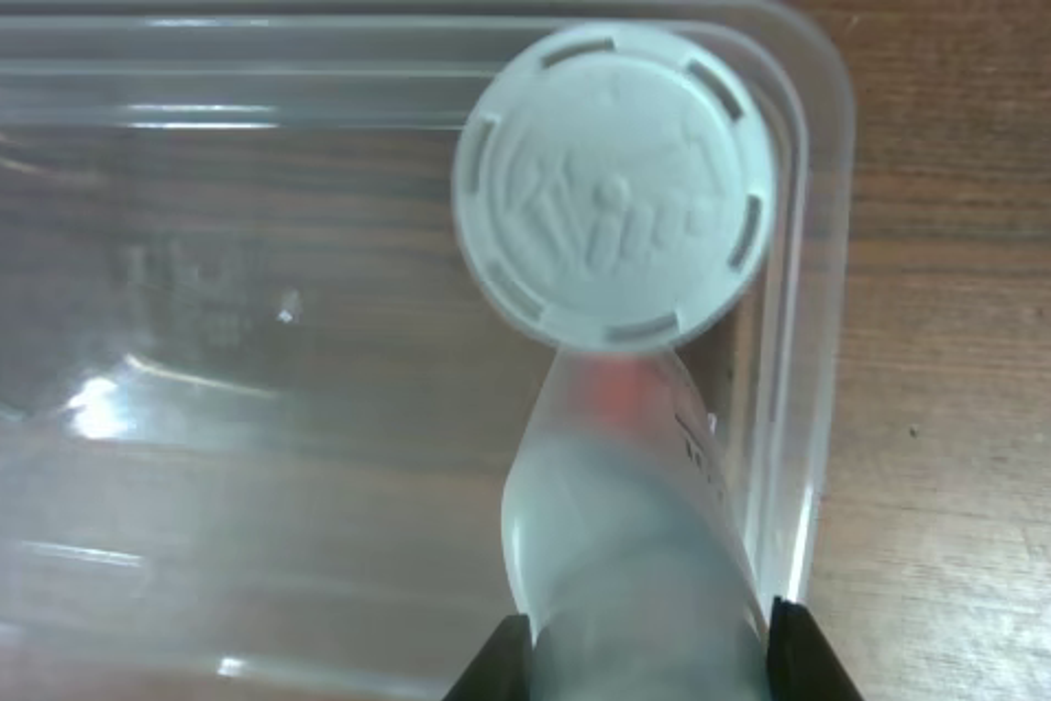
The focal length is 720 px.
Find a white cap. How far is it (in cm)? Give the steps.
Location: (612, 157)
Endpoints: (454, 188), (775, 188)
Apparent size = 775 - 454 = 321 px
True size: about 3.4 cm
Distance from the camera = focal length * true size / apparent size = 720 * 3.4 / 321 = 7.6 cm
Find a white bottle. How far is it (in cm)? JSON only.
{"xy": [623, 548], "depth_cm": 9.3}
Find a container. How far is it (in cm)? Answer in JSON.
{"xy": [231, 376], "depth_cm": 24.9}
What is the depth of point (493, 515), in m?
0.24
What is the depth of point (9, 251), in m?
0.25
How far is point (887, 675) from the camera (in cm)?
23.7
